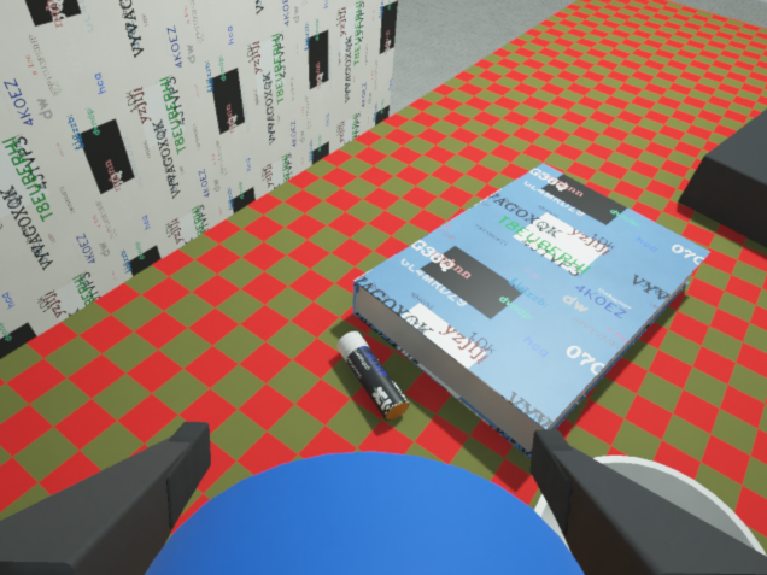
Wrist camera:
(1) What's the distance between the gripper's fingertips and the battery?
A. 9.4 cm B. 15.9 cm C. 5.6 cm D. 3.3 cm
Solution: A
(2) Along the viewing direction, how far away is the book?
A. 29.1 cm B. 134.6 cm C. 62.6 cm D. 289.5 cm
Solution: A
(3) How do I reposition the tool tip sideways and up or down so it's aimed at the book?
A. right: 8.3 cm, up: 2.4 cm B. left: 8.3 cm, down: 2.4 cm C. left: 8.3 cm, up: 2.4 cm D. right: 8.3 cm, down: 2.4 cm
Solution: A
(4) From this vantage point, how far off is the spot at pixel (690, 480)?
A. 49.5 cm B. 33.2 cm C. 14.9 cm D. 22.2 cm
Solution: D
(5) In this image, how far are the gripper's fingertips from the spot at pixel (241, 268)?
A. 39.7 cm B. 19.2 cm C. 9.3 cm D. 81.8 cm
Solution: B
(6) how far should the hand go to the side and up or down to be in front of the spot at pixel (690, 480)
A. left: 13.1 cm, up: 3.6 cm B. right: 13.1 cm, down: 3.6 cm C. right: 13.1 cm, up: 3.6 cm D. left: 13.1 cm, down: 3.6 cm
Solution: B
